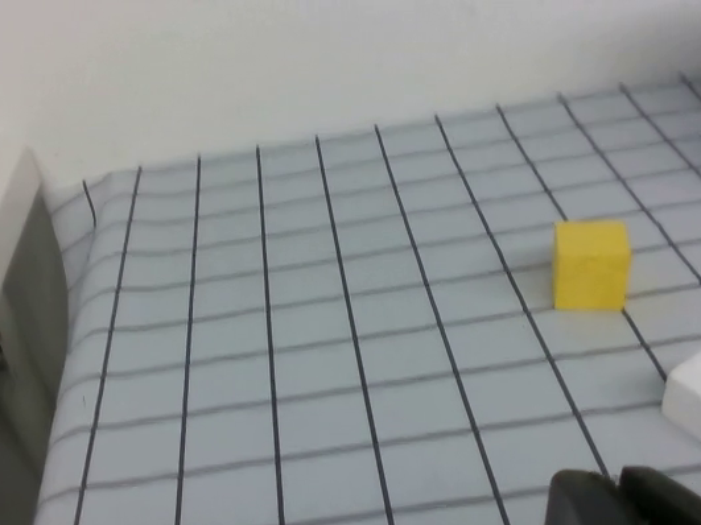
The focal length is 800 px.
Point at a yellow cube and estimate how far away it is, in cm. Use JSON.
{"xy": [589, 264], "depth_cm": 45.0}
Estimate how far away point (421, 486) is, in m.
0.38
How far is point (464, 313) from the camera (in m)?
0.48
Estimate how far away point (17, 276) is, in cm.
71.9
